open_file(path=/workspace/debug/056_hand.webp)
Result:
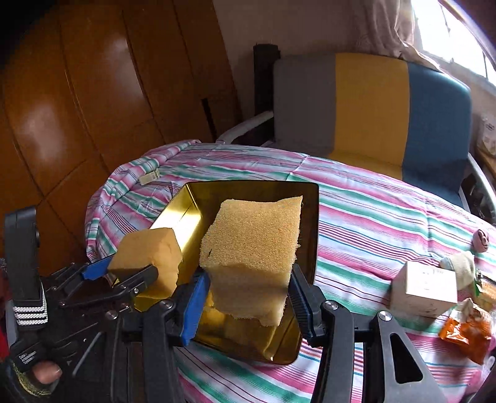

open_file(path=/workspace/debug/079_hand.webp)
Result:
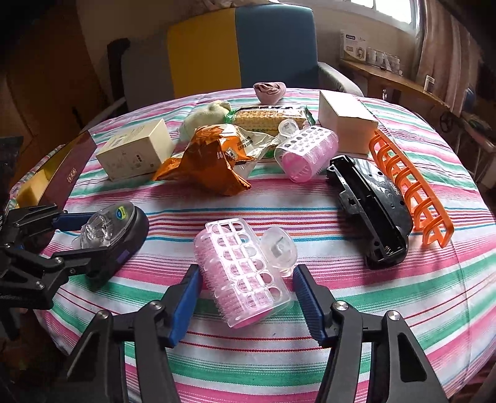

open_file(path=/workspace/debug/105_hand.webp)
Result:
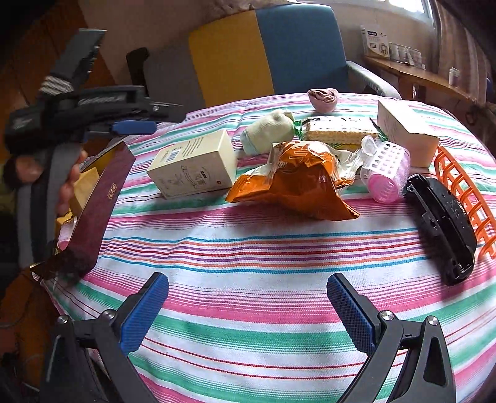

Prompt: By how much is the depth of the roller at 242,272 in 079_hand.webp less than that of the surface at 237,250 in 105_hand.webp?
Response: 6.2 cm.

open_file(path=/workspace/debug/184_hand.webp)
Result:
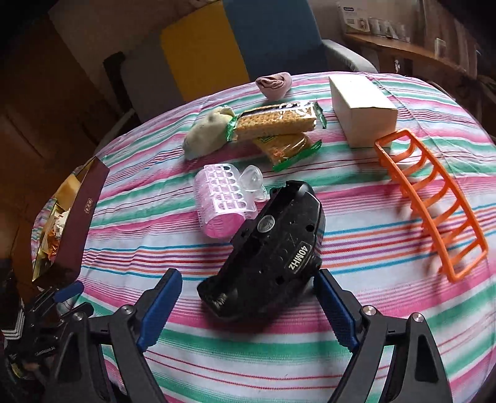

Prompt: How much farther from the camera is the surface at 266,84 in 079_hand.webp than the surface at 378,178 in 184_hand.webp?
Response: 13.1 cm.

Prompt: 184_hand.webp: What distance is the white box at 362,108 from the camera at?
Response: 12.8 cm.

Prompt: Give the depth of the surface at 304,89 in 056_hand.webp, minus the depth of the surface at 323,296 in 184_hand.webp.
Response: 70.3 cm.

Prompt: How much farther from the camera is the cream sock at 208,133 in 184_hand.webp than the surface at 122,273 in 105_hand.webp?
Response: 3.3 cm.

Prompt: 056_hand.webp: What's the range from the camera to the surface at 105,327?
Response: 5.3 cm.

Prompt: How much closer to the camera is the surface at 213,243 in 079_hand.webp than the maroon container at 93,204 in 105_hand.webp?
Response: 10.6 cm.

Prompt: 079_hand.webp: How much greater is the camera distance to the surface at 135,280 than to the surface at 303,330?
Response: 3.1 cm.

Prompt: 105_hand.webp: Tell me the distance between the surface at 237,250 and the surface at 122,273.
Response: 13.9 cm.

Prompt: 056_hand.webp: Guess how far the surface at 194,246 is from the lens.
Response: 33.2 cm.

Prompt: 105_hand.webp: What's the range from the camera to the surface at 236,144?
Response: 27.3 cm.

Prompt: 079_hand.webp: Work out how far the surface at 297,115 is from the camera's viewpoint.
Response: 19.3 cm.

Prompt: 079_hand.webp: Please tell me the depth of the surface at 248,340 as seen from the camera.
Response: 10.0 cm.

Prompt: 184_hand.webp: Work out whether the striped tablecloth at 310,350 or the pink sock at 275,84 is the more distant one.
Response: The pink sock.

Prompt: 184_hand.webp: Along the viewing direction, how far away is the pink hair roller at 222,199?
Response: 14.5 cm.

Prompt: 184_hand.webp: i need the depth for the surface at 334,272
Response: 11.7 cm.

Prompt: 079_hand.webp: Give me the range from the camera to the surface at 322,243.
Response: 13.6 cm.

